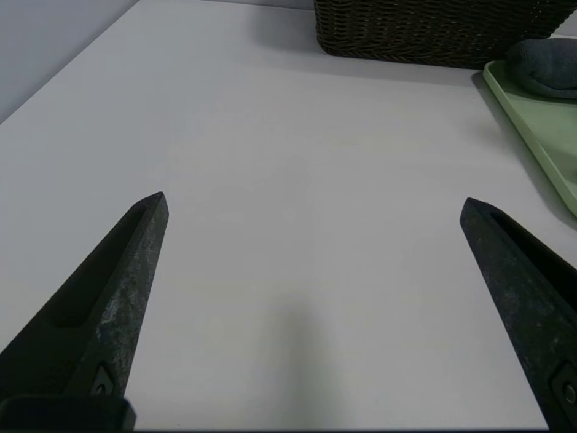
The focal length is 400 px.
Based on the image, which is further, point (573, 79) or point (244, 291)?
point (573, 79)

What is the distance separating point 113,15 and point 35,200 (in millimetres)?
347

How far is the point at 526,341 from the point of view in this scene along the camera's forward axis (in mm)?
93

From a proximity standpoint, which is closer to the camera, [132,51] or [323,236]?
[323,236]

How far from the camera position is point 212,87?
374 mm

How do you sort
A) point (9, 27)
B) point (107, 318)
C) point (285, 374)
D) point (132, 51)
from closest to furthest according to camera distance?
point (107, 318)
point (285, 374)
point (9, 27)
point (132, 51)

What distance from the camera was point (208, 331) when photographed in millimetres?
191

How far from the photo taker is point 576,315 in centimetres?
7.9

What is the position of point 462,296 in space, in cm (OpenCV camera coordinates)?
(9.5, 4.4, 21.8)

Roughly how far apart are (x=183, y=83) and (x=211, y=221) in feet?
0.63

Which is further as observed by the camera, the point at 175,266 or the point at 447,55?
the point at 447,55

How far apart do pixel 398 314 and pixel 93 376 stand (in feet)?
0.54

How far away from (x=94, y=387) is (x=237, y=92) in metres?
0.33

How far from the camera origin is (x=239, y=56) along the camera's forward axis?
0.43 m

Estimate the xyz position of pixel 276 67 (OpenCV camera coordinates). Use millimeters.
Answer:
(-13, -156, 416)

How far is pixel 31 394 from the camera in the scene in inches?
2.38

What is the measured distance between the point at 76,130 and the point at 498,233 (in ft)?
1.01

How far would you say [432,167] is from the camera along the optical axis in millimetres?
305

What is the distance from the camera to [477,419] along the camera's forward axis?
170 millimetres

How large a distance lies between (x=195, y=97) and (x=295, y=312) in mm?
237

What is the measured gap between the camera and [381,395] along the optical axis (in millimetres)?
175

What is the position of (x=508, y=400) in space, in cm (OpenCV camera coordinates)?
(9.9, 8.3, 17.7)

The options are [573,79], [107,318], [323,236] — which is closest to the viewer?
[107,318]
